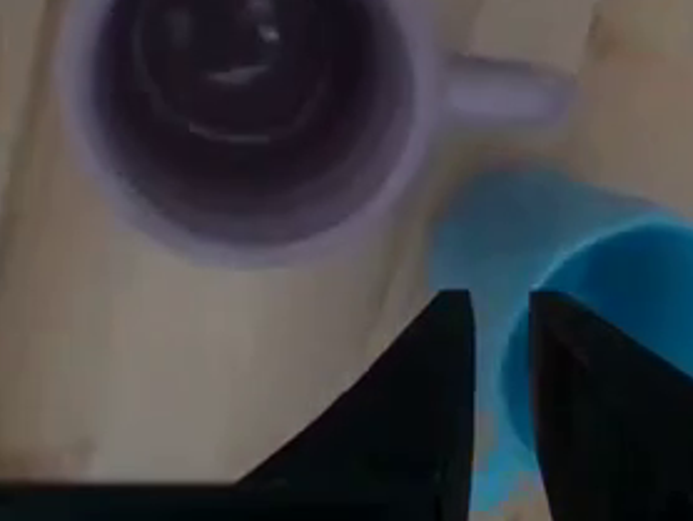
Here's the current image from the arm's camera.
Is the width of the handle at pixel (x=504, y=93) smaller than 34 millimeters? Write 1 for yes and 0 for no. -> 1
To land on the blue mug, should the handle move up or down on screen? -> Down.
